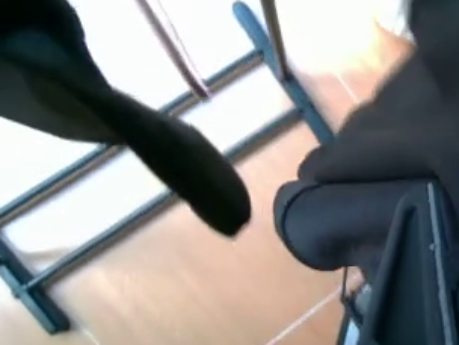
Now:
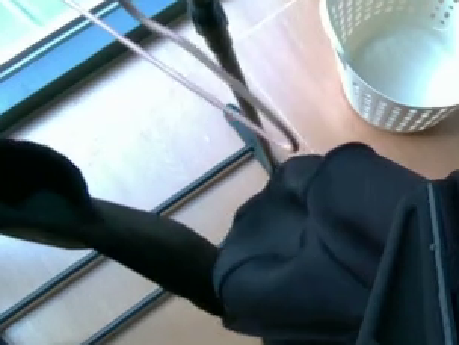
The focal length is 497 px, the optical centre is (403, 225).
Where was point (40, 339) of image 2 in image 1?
[38, 239]
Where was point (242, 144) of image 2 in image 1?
[251, 46]
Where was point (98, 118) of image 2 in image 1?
[94, 5]
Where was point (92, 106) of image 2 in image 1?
out of view
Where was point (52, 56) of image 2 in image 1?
out of view
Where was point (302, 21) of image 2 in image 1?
out of view
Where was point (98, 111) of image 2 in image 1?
out of view
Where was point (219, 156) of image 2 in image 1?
[226, 57]
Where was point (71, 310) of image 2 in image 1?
[70, 212]
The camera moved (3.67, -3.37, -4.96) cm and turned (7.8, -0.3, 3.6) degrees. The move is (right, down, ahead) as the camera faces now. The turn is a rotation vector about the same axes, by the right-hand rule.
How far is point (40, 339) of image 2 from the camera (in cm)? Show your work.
Same point in image 1: (38, 239)
Lens distortion: small
Corrected for the turn = (38, 239) rotated by (-7.8, 0.3, -3.6) degrees = (40, 330)
Shift in y = 330 - 339 = -9 px, too small to triangulate
Depth by eye ≈ 115.4 cm
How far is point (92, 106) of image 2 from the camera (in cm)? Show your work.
Same point in image 1: out of view, so can't triangulate
Depth by eye ≈ 122.3 cm
